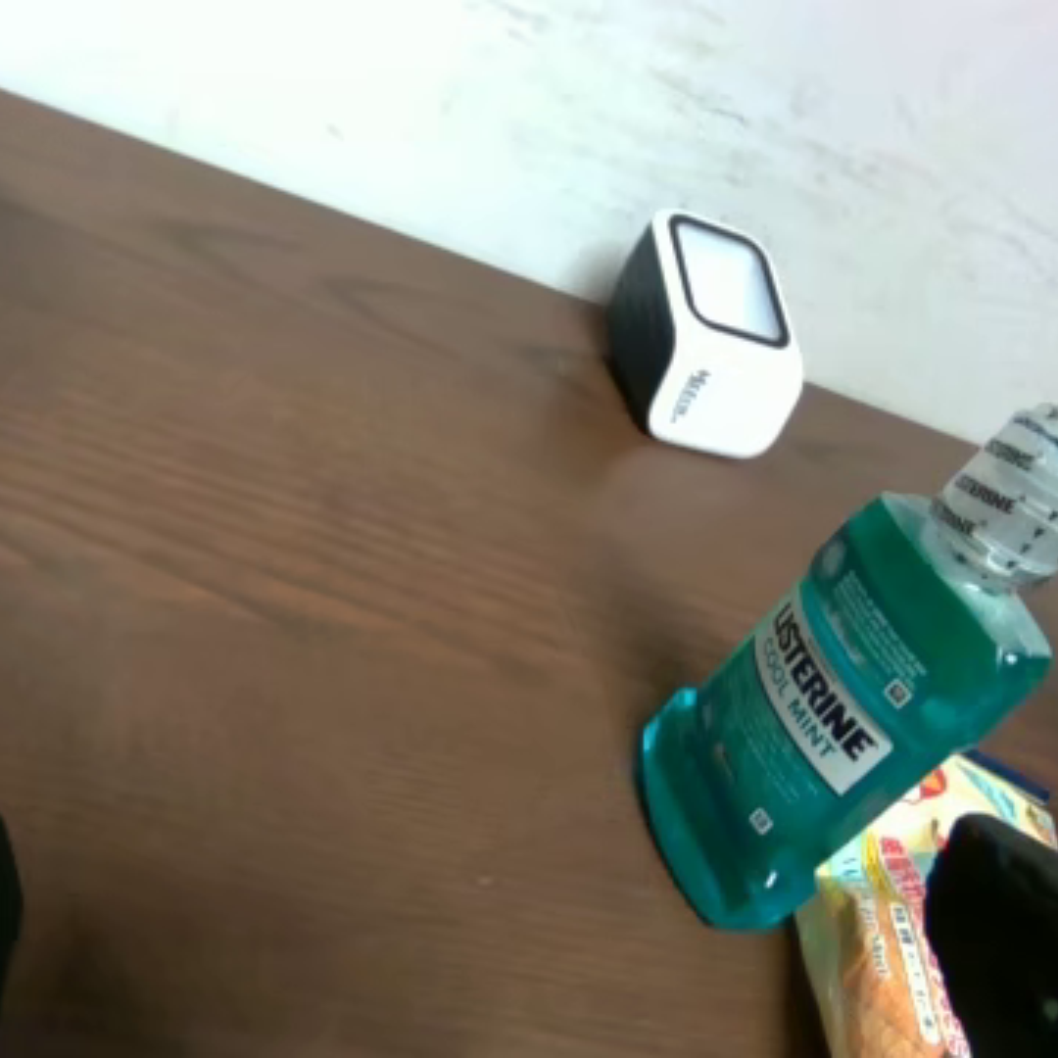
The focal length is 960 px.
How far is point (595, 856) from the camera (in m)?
0.303
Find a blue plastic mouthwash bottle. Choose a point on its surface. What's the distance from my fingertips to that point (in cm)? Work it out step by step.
Where the fingertips would meet: pixel (459, 870), depth ≈ 9.5 cm
Blue plastic mouthwash bottle: pixel (894, 656), depth ≈ 24.2 cm
Forward = object depth − fingertip depth = 24.2 − 9.5 = 14.7 cm
Right of the fingertips ≈ 10.9 cm
Down from the fingertips ≈ -0.2 cm
Total distance = √(forward² + right² + down²) = √(14.7² + 10.9² + (-0.2)²) = 18.3 cm
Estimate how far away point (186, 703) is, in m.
0.284
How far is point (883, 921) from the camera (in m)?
0.271
